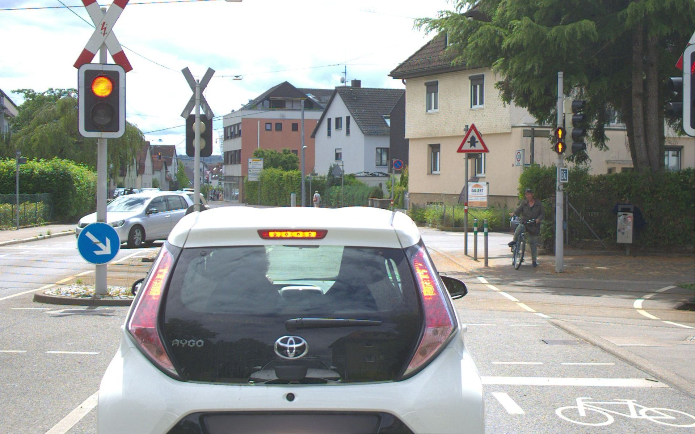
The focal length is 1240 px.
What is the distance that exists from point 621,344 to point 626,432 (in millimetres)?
5294

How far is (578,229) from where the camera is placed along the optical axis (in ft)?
82.1

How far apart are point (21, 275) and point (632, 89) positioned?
47.3 feet

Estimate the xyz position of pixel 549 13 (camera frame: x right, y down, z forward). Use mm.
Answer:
(4306, -4183, 26167)

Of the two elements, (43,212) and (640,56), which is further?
(43,212)

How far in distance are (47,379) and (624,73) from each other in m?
21.5

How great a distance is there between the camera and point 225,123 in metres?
30.1

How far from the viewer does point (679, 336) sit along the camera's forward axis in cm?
1452

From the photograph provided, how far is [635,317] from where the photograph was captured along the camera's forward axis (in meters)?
17.9

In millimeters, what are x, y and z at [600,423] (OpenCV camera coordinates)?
(1781, 1462, 8648)

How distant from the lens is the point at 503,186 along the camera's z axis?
2042 inches

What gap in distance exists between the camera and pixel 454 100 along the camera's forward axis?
5517 centimetres

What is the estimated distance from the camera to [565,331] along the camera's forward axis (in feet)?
50.6

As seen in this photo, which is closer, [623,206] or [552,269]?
[552,269]

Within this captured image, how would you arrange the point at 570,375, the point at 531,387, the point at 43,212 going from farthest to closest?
the point at 43,212, the point at 570,375, the point at 531,387

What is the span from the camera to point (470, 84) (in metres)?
53.9

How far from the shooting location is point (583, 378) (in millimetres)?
10955

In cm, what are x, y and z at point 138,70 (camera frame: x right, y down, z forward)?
(-289, -197, 1728)

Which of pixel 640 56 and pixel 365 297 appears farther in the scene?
pixel 640 56

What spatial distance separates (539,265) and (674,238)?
3441mm

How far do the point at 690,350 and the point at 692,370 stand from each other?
1.77 meters

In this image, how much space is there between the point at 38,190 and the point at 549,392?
46876 millimetres

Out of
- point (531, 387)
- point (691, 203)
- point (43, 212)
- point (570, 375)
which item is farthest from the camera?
point (43, 212)
